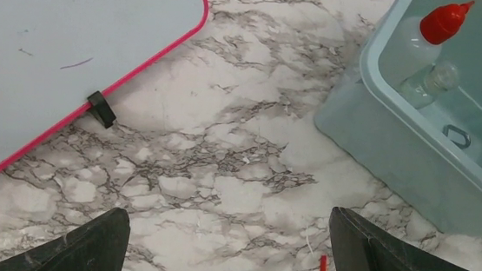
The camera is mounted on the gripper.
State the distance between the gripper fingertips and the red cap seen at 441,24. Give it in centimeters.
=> 35.6 centimeters from the fingertips.
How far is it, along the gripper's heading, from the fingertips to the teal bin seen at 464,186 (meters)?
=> Approximately 0.145 meters.
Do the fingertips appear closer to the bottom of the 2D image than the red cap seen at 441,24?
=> Yes.
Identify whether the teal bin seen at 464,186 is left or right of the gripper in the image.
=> Looks like right.
